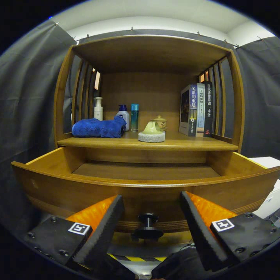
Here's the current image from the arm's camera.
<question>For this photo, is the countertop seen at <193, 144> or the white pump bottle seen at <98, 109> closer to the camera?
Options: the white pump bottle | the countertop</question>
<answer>the countertop</answer>
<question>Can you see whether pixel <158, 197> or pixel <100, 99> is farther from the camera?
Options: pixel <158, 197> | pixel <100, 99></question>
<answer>pixel <100, 99></answer>
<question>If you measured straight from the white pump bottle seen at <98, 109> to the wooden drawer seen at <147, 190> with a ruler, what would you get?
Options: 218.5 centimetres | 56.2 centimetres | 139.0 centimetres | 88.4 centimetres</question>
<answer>56.2 centimetres</answer>
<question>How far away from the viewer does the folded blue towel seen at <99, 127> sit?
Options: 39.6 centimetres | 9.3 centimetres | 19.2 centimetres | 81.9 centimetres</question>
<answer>39.6 centimetres</answer>
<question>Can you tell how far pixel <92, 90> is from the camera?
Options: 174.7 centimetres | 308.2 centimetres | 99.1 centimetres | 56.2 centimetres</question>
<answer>56.2 centimetres</answer>
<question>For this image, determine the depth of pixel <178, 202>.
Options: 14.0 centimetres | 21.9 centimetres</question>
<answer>14.0 centimetres</answer>
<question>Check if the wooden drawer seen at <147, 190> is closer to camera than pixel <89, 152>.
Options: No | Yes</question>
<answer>Yes</answer>
